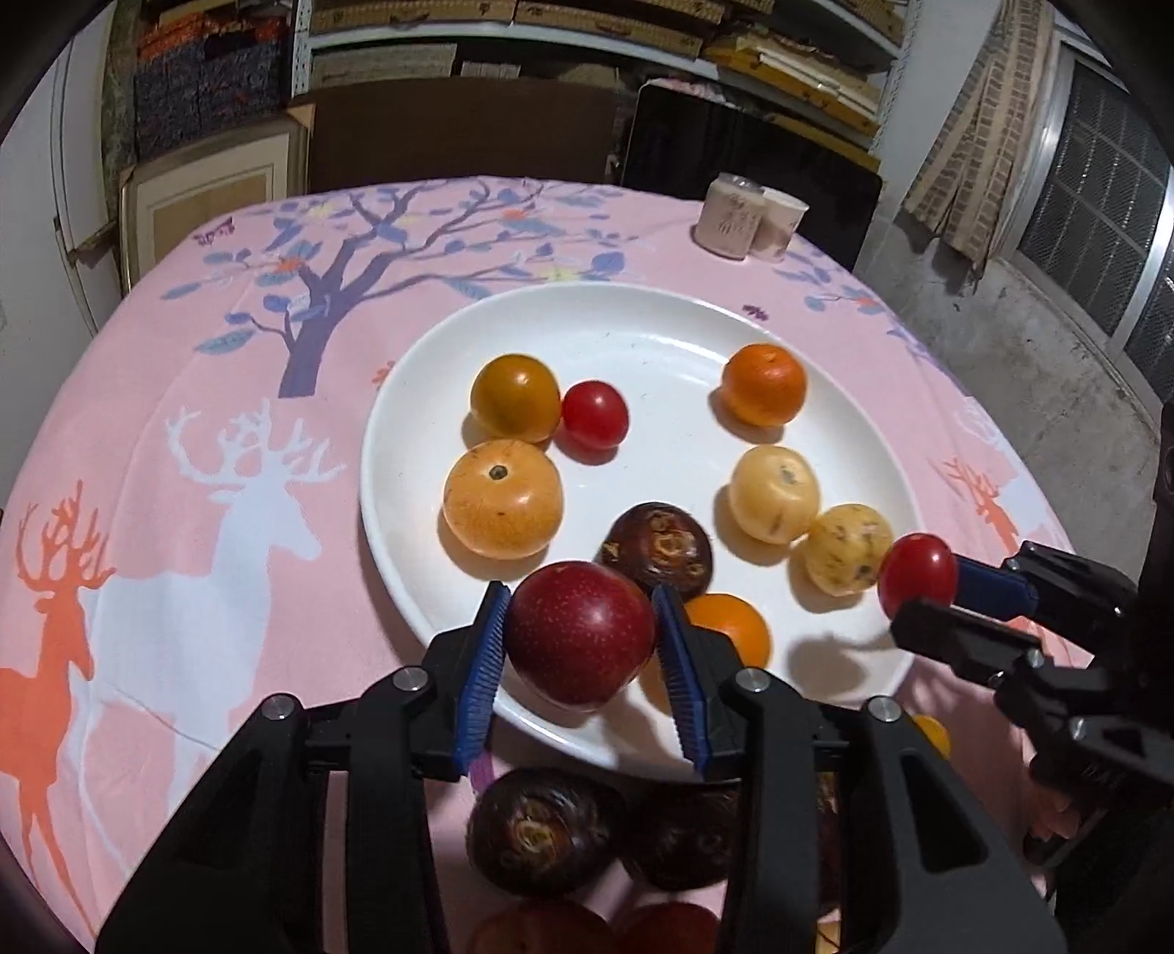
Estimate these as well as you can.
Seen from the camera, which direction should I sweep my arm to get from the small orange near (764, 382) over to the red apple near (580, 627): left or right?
left
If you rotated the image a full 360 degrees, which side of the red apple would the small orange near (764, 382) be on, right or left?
right
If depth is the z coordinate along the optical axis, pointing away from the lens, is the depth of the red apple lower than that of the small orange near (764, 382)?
yes
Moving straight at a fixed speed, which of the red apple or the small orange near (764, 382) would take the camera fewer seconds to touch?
the red apple
